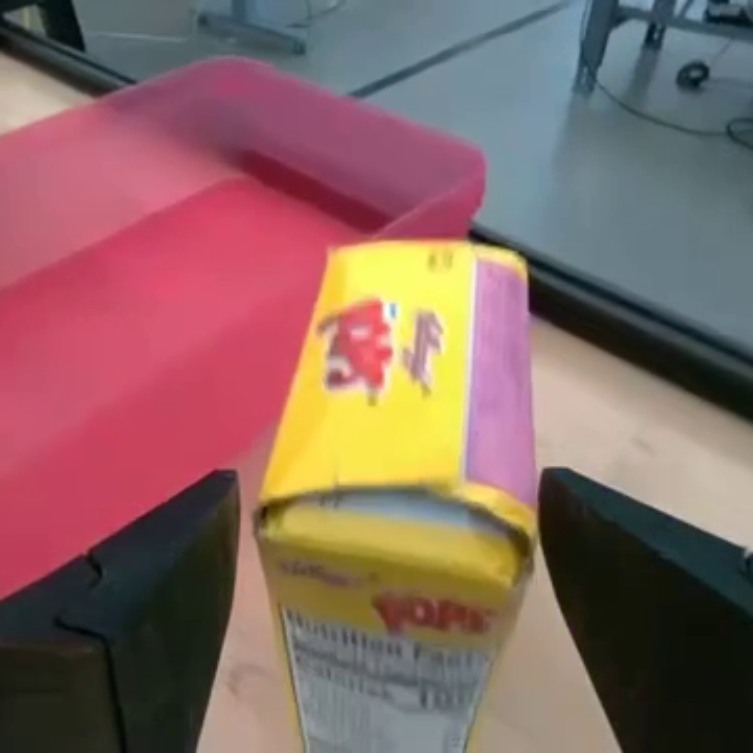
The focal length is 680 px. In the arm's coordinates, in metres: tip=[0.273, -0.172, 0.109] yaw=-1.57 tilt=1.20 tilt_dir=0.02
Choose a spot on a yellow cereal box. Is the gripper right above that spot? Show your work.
Yellow cereal box: at (406, 450)
Where the gripper would land: (388, 496)
Offset right in the image ≈ 0.002 m
Offset up in the image ≈ -0.004 m
Image right, in the arm's axes = (cos(yaw), sin(yaw)) = (cos(-1.57), sin(-1.57)) = (0.001, -1.000)
Image up, in the arm's axes = (-sin(yaw), cos(yaw)) = (1.000, 0.001)
Move = offset right × image right + offset up × image up = 0.002 × (0.001, -1.000) + (-0.004) × (1.000, 0.001) = (-0.004, -0.002) m
Target = tip + move = (0.273, -0.172) + (-0.004, -0.002) = (0.269, -0.174) m
Distance to move = √((-0.004)² + (-0.002)²) = 0.004 m
Lined up (within 0.02 m)? 0.004 < 0.02, so yes
